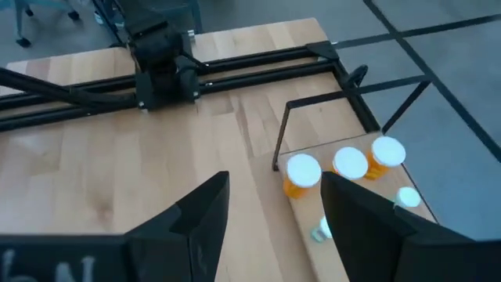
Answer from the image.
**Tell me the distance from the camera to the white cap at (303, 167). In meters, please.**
Roughly 0.338m.

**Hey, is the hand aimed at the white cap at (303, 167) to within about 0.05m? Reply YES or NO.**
NO.

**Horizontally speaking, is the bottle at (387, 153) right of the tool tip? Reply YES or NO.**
YES.

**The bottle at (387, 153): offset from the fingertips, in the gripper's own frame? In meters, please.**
Right: 0.183m; down: 0.087m; forward: 0.225m.

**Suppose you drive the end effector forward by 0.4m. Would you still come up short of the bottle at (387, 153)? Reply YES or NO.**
NO.

